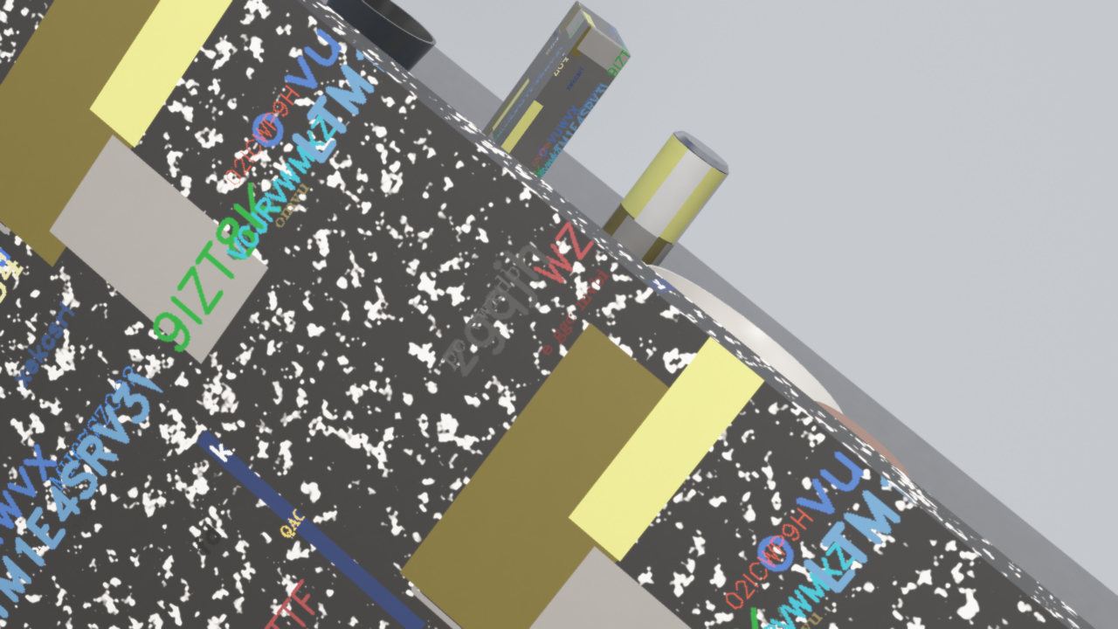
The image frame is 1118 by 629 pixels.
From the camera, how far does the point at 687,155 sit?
1328mm

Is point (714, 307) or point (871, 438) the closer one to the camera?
point (871, 438)

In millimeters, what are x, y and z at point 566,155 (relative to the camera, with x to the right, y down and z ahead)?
(24, -516, 5734)

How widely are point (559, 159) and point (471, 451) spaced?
5192 mm

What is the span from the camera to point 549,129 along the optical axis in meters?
1.159

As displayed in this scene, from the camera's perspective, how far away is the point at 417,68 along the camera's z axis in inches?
211.49

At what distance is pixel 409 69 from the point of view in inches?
51.38

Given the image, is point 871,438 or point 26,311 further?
point 871,438

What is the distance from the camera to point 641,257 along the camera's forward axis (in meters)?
1.349

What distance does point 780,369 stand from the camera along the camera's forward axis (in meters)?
1.365

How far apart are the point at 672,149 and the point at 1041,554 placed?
163.54 inches

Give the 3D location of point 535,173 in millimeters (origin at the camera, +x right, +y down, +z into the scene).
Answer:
(-15, -93, 1168)

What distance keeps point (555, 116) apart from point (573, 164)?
453.8 centimetres

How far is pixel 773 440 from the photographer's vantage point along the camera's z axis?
16.26 inches

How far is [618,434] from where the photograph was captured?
424 mm

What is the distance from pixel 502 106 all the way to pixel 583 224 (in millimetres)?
817

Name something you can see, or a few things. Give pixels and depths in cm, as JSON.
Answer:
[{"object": "can", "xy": [666, 197], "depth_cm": 133.5}]

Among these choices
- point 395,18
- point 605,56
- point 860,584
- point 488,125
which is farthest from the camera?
point 395,18
